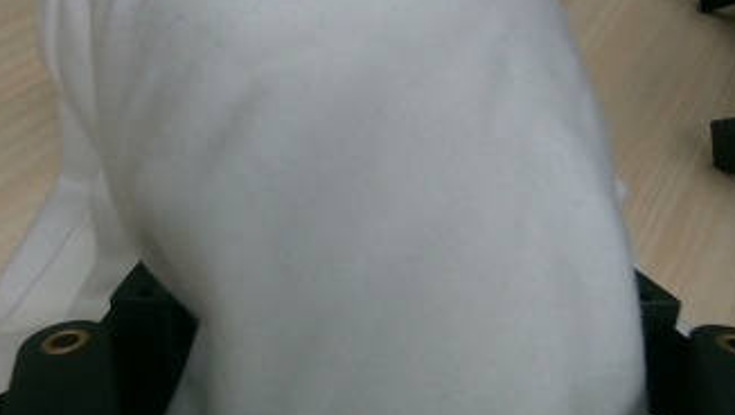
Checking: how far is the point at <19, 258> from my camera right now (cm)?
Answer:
11.6
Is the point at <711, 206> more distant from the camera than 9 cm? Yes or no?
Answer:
Yes.
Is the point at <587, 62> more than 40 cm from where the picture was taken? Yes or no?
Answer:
No.
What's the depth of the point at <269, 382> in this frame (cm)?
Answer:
5.6
